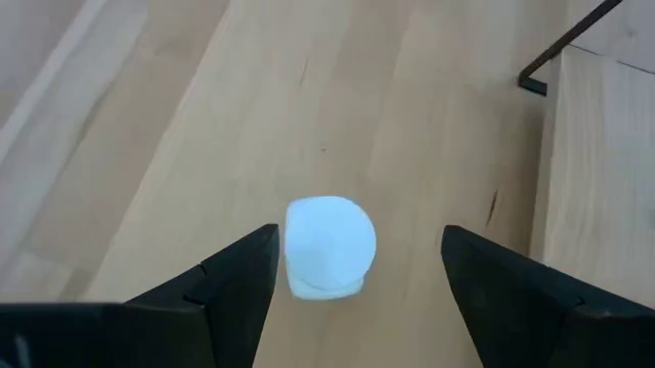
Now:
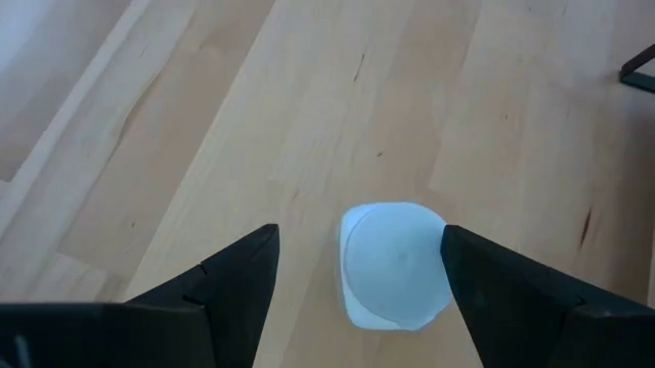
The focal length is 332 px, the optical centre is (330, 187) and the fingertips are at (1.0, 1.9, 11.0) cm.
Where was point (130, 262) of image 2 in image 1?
[95, 258]
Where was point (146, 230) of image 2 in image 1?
[110, 228]
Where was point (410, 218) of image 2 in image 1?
[343, 209]
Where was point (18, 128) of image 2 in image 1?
out of view
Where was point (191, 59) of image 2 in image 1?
[147, 64]
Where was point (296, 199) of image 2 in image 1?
[248, 193]
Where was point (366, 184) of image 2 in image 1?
[311, 177]
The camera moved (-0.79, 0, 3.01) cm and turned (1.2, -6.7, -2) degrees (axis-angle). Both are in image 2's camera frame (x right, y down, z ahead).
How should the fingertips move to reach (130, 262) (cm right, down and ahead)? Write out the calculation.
Match in image 1: (95, 258)
Lens distortion: small
With the camera's turn undone = (95, 258) rotated by (-1.2, 6.7, 2) degrees = (146, 253)
Parallax in x = 146 - 130 = 16 px
Pixels from centre = 146 - 330 = -184 px
Depth = (focal length * move right - pixels from centre * move ahead) / parallax = (332 * (-0.79) - (-184) * 3.01) / 16 = (-262.28 - (-553.84)) / 16 = 291.56 / 16 = 18.2 cm
Right of the camera ~ -11.1 cm
Down from the camera ~ 4.2 cm
Offset = (right, down, depth) - fingertips = (-11.1, 4.2, 18.2) - (1.0, 1.9, 11.0) = (-12.1, 2.3, 7.2) cm
Between the fingers? no
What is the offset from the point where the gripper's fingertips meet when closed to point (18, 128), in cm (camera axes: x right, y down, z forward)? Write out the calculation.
Match in image 1: out of view, so can't triangulate
Estimated depth ~ 20.5 cm
Right of the camera ~ -19.5 cm
Down from the camera ~ -3.7 cm
Offset = (right, down, depth) - fingertips = (-19.5, -3.7, 20.5) - (1.0, 1.9, 11.0) = (-20.5, -5.6, 9.5) cm
Between the fingers? no
